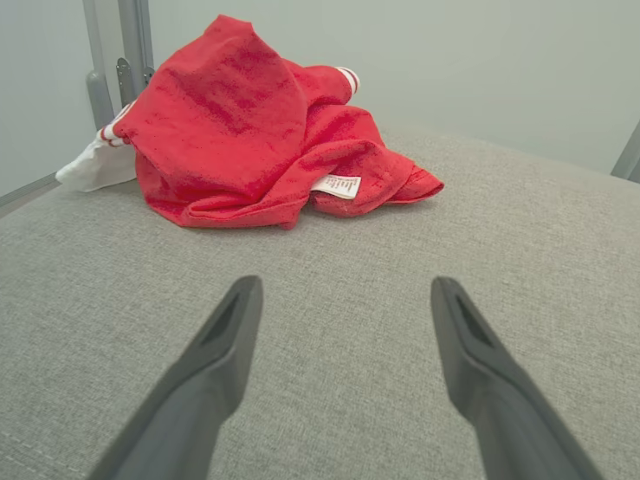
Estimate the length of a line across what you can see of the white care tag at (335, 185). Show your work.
Physical size ≈ 2.8 cm
Edges: (315, 184), (358, 188)
Size in the image = sqrt((358 - 315)^2 + (188 - 184)^2) = 43 px
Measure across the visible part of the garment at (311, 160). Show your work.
Physical size ≈ 19.5 cm
Edges: (140, 96), (419, 200)
Size in the image = sqrt((419 - 140)^2 + (200 - 96)^2) = 298 px
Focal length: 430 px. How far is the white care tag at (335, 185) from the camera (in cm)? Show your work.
Distance from the camera = focal length * physical size / size in the image = 430 * 2.8 / 43 = 28.0 cm
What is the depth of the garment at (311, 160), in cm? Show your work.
Distance from the camera = focal length * physical size / size in the image = 430 * 19.5 / 298 = 28.1 cm
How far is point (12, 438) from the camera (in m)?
0.166
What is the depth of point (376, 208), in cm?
30.1
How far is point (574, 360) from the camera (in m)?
0.219
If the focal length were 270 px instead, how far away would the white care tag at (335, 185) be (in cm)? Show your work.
Distance from the camera = focal length * physical size / size in the image = 270 * 2.8 / 43 = 17.6 cm
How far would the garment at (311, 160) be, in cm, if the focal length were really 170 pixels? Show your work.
Distance from the camera = focal length * physical size / size in the image = 170 * 19.5 / 298 = 11.1 cm
